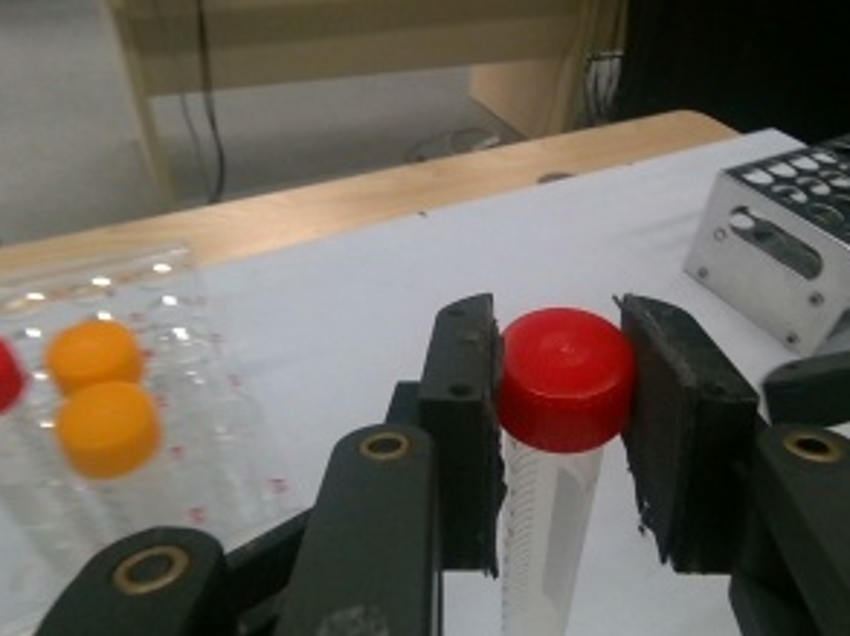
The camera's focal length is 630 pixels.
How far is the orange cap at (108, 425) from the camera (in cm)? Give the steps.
True size ≈ 2.1 cm
Opposite edges: (90, 388), (130, 469)
Size in the image = √((130 - 90)² + (469 - 388)²) = 90 px
Distance from the camera = focal length × true size / size in the image = 630 × 2.1 / 90 = 14.7 cm
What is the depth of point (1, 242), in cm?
145.0
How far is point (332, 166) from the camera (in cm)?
185.5
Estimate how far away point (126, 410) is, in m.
0.142
